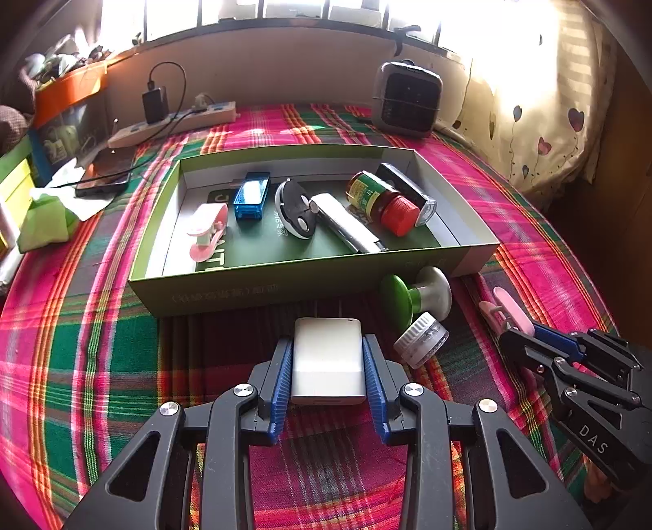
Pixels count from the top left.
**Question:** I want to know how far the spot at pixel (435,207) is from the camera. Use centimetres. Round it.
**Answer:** 19cm

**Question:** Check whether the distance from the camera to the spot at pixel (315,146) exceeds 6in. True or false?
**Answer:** true

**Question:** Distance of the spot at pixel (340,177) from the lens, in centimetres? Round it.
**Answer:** 24cm

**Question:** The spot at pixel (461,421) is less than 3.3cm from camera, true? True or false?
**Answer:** false

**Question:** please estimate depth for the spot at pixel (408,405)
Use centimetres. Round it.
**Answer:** 7cm

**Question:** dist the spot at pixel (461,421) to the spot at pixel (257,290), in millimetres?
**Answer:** 109mm

